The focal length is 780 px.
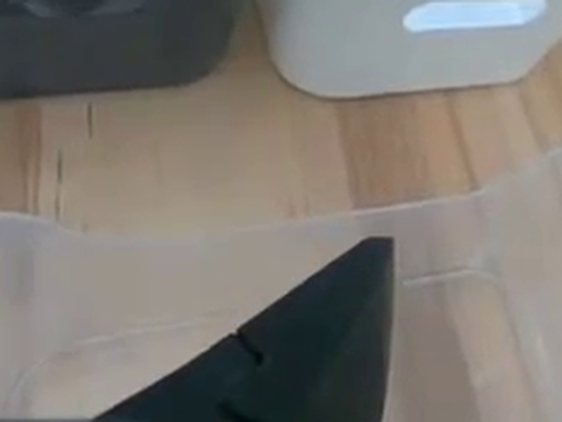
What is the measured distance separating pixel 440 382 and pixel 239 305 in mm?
74

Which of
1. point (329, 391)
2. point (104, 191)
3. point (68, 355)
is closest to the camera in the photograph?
point (329, 391)

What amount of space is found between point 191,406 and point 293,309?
2.0 centimetres

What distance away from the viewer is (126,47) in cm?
27.5

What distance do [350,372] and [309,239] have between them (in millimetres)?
211

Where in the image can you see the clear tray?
(201, 280)

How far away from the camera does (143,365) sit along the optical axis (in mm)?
265

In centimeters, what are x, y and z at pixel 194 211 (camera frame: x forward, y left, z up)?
(29.0, 2.9, 0.0)

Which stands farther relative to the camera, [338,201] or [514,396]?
[338,201]

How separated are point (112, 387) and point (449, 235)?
12.8 cm

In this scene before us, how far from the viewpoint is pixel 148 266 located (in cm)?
27.9

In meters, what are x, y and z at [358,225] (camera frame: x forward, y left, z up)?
(0.295, -0.029, -0.005)

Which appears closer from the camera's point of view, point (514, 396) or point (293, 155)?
point (514, 396)

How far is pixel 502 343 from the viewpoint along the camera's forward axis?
28.2 cm

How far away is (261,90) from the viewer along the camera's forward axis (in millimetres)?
315

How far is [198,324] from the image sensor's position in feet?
0.896

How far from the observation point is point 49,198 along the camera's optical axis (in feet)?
0.937

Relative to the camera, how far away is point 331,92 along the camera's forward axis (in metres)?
0.311
